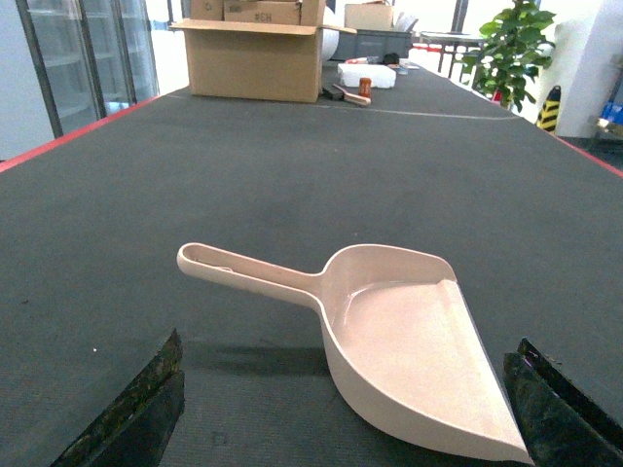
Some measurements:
Could you work out the distance between the tray at [399, 341] and the spot at pixel [589, 239]? A rough figure will do.
Approximately 396mm.

Could you work out the distance between the spot at pixel [509, 330] and the spot at pixel [395, 263]? A rough figure will do.
Approximately 138mm.

Could you work out the distance between the spot at pixel [20, 265] and the spot at pixel [166, 266]? A rough figure will do.
Approximately 176mm.

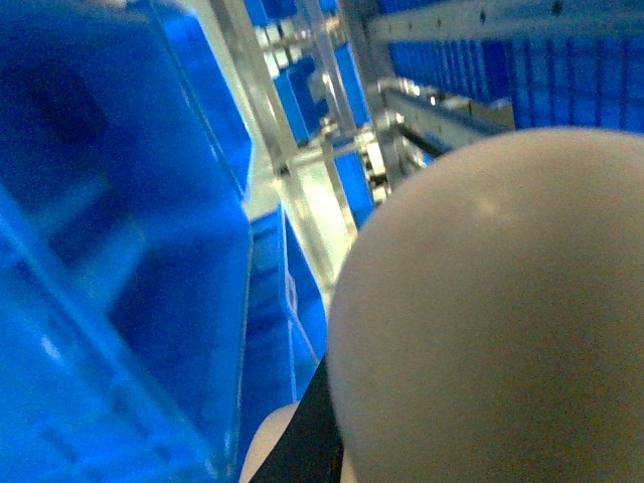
Could you work out the distance between the dark wedge at [307, 442] and the spot at pixel [289, 316]? A rough figure will do.
Approximately 637mm.

Could you work out the distance between the spot at pixel [432, 212] and the large blue crate at [111, 243]? A rough figure will do.
Approximately 547mm.

Could you work out the distance between the spot at pixel [486, 275] and the spot at pixel [447, 321]? A rough figure will do.
Approximately 9mm.

